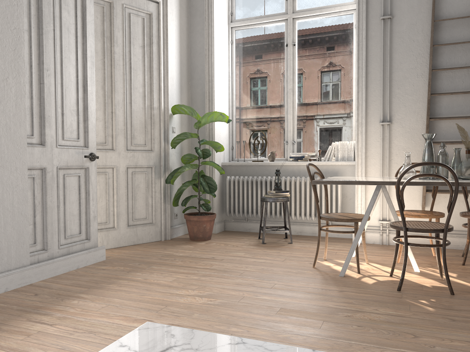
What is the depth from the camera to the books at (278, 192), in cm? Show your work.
Edges: (267, 192), (289, 192)
Real span across the view ≈ 25.9 cm
Apparent span = 289 - 267 = 22 px
Focal length ≈ 410 px
Distance from the camera = focal length * real span / apparent span = 410 * 25.9 / 22 = 482.7 cm
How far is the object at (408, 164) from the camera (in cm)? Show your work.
Edges: (406, 152), (406, 179)
Real span across the view ≈ 22.3 cm
Apparent span = 179 - 152 = 27 px
Distance from the camera = focal length * real span / apparent span = 410 * 22.3 / 27 = 338.6 cm
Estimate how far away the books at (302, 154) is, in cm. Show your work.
Edges: (290, 153), (315, 153)
Real span across the view ≈ 32.2 cm
Apparent span = 315 - 290 = 25 px
Distance from the camera = focal length * real span / apparent span = 410 * 32.2 / 25 = 528.1 cm
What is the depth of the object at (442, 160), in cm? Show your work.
Edges: (442, 142), (443, 175)
Real span across the view ≈ 27.9 cm
Apparent span = sqrt((443 - 442)^2 + (175 - 142)^2) = 33 px
Distance from the camera = focal length * real span / apparent span = 410 * 27.9 / 33 = 346.6 cm
